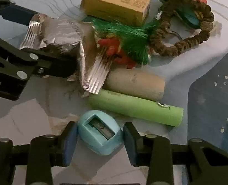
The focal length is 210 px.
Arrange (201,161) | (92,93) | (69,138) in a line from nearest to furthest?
(201,161) < (69,138) < (92,93)

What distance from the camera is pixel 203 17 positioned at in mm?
192

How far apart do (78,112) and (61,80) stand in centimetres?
3.8

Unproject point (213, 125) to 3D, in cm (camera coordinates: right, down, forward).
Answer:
(9.0, 3.1, 17.0)

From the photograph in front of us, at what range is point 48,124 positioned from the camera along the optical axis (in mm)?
177

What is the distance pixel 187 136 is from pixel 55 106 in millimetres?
122

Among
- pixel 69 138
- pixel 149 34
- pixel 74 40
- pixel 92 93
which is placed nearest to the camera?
pixel 69 138

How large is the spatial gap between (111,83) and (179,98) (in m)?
0.064

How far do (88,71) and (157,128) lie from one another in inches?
2.98

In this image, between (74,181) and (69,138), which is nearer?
(69,138)

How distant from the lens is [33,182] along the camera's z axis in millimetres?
58

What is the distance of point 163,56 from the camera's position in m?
0.199

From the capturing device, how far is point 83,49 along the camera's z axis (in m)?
0.153

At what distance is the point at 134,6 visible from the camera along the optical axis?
196mm

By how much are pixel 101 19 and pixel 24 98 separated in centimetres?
12.0

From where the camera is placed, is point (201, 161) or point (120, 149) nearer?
point (201, 161)

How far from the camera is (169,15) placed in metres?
0.200

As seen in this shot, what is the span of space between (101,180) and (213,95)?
12.7 cm

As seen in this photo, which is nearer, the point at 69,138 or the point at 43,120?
the point at 69,138

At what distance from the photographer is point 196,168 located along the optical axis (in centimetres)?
7.0

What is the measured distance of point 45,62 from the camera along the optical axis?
0.141 meters

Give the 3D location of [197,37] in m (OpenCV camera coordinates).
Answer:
(0.088, -0.056, 0.198)

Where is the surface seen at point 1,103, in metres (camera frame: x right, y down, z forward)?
(-0.114, 0.013, 0.187)
